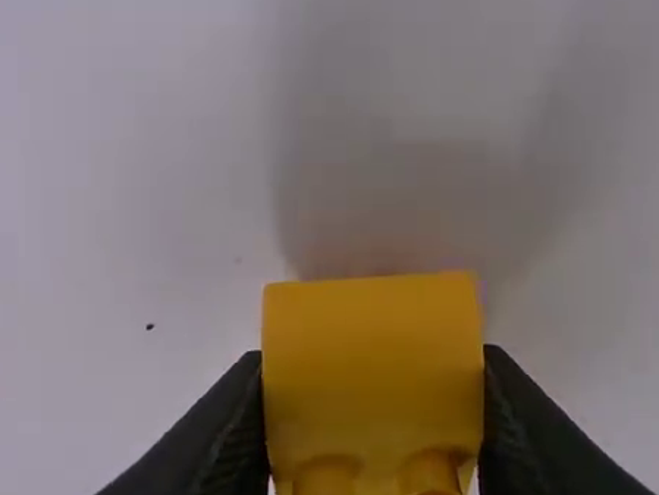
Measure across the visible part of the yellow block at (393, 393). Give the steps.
True size ≈ 3.0 cm
Edge pixels: (264, 393), (482, 393)
Size in the image = 482 - 264 = 218 px
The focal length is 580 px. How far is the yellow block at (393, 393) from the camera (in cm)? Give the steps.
Distance = focal length · true size / size in the image = 580 · 3.0 / 218 = 8.0 cm
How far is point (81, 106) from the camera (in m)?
0.09
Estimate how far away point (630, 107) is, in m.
0.09
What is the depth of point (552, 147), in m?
0.09
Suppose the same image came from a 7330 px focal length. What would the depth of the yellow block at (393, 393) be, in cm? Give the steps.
Distance = focal length · true size / size in the image = 7330 · 3.0 / 218 = 100.9 cm
